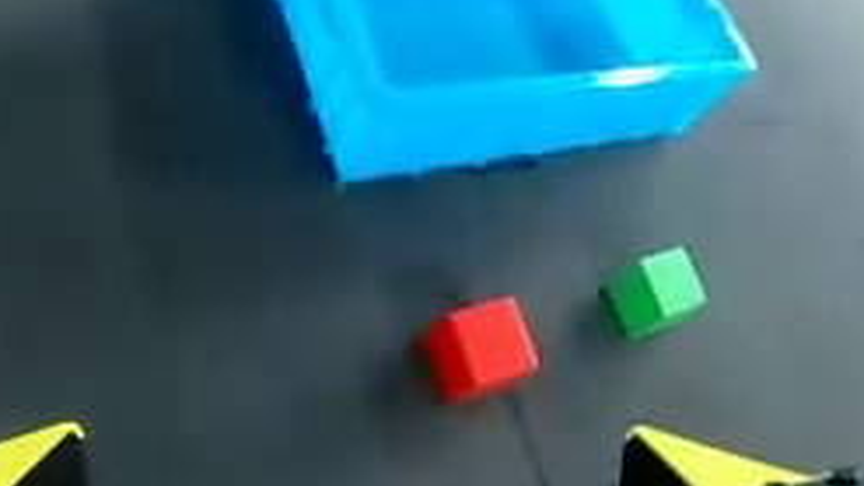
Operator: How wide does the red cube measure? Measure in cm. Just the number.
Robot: 4.1
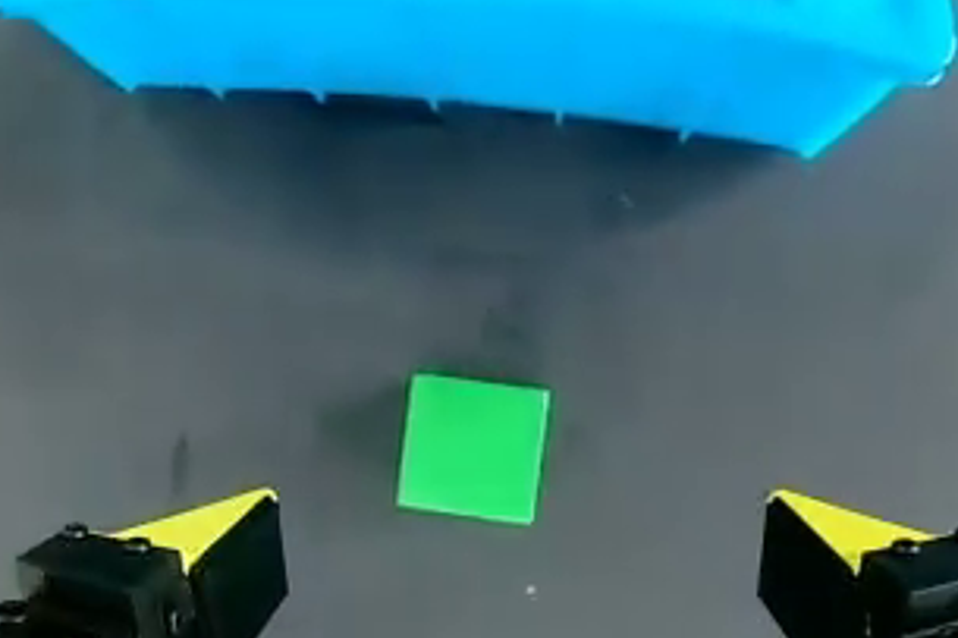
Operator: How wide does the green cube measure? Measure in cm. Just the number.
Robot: 3.0
